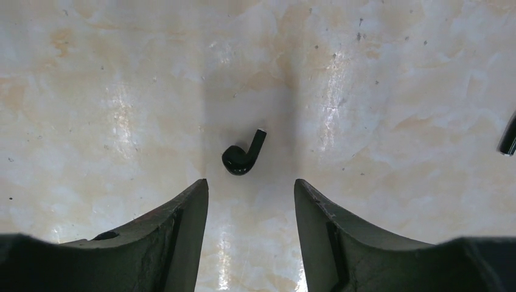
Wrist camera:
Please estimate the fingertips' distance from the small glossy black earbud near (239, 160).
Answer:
The small glossy black earbud near (239, 160) sits 1.8 cm from the gripper's fingertips.
